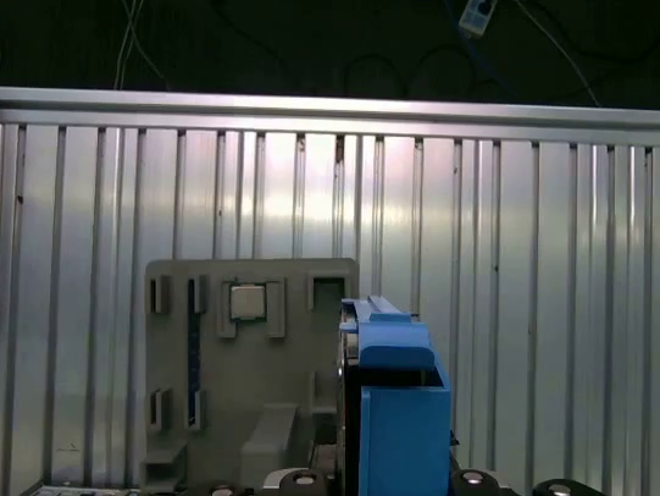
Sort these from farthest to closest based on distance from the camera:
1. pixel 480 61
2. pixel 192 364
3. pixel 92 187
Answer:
pixel 480 61 → pixel 92 187 → pixel 192 364

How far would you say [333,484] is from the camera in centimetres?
11.5

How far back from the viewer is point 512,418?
47.5 centimetres

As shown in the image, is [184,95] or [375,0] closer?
[184,95]

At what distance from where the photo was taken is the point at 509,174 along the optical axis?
19.31 inches

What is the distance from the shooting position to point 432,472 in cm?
10.9

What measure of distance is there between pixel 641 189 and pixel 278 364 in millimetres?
412

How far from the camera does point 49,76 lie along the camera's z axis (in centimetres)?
135.5

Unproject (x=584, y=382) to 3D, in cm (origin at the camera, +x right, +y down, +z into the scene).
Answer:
(25.9, 13.7, 47.6)

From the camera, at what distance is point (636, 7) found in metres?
1.36

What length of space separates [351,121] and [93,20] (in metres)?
1.21

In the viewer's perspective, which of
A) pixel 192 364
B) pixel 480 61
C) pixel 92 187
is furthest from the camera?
pixel 480 61

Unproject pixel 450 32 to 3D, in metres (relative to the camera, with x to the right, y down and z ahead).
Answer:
(0.337, -0.599, 1.343)

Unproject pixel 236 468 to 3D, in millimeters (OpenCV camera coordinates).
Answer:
(-88, 207, 451)

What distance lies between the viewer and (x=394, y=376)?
0.12m

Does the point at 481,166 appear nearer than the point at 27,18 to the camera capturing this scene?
Yes

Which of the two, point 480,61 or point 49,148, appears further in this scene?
point 480,61

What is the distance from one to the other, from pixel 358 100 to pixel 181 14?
1085 mm

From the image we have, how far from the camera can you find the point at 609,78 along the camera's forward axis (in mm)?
1343

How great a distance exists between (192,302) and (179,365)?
6.6 centimetres

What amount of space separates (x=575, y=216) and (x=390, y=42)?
1.01m

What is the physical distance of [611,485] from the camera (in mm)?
470

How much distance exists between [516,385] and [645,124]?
30.2 centimetres
